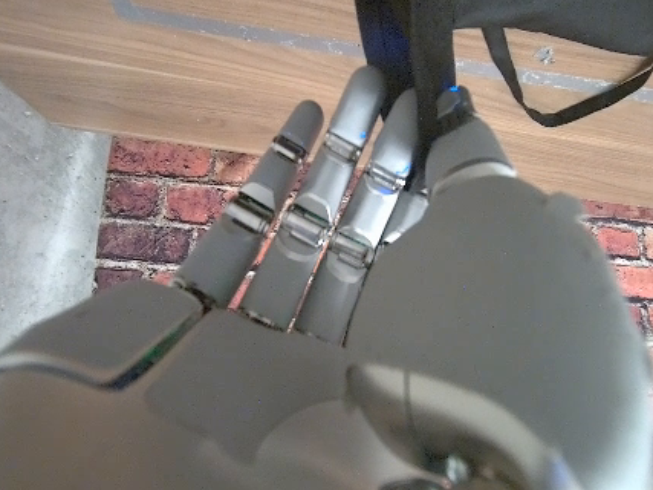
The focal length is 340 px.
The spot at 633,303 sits 23.2 inches from the camera.
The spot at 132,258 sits 22.6 inches from the camera.
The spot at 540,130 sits 17.7 inches from the camera.
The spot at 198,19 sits 13.5 inches from the camera.
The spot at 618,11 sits 10.4 inches from the camera.
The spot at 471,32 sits 12.6 inches from the camera.
